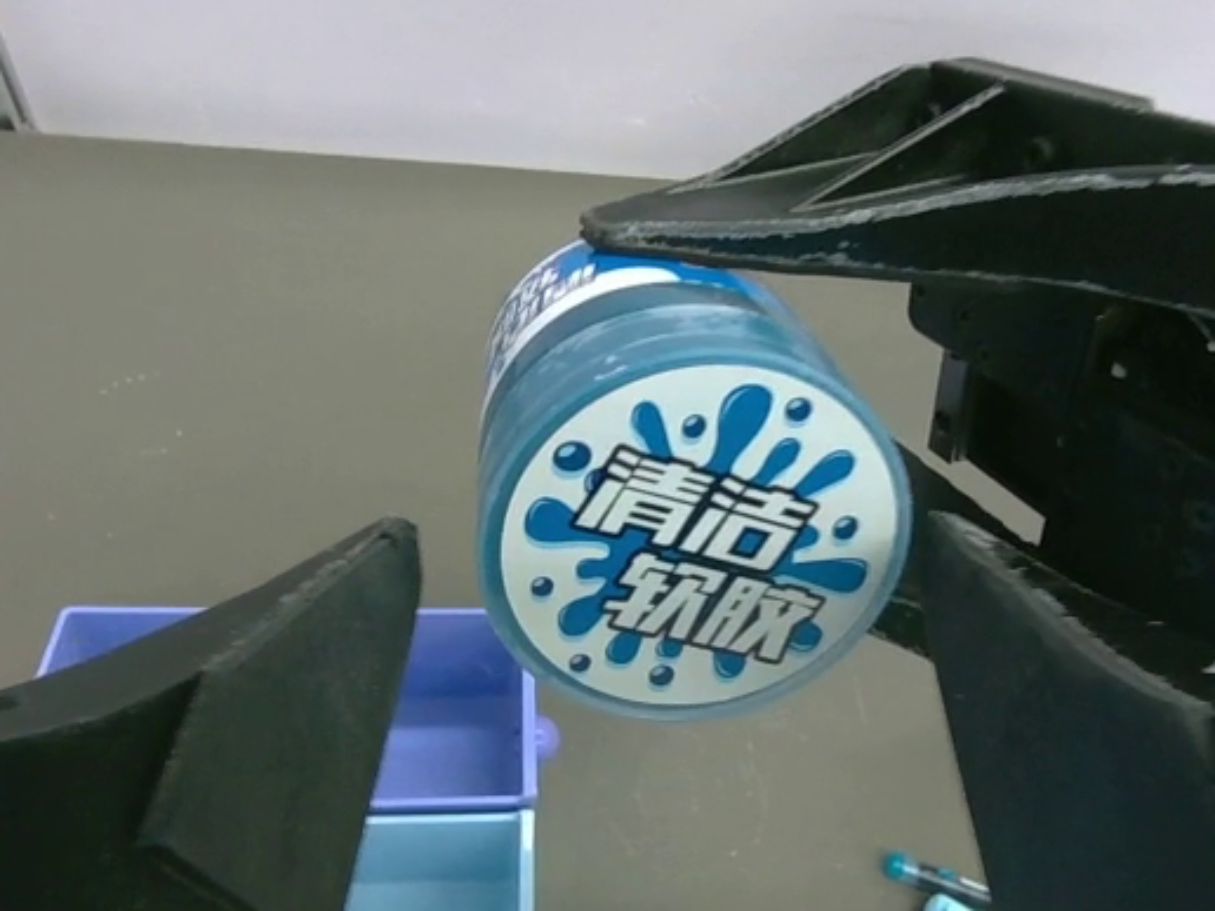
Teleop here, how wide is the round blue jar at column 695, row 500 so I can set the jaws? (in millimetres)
about 63 mm
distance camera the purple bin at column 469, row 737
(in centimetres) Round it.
about 39 cm
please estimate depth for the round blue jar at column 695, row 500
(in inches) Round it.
about 5 in
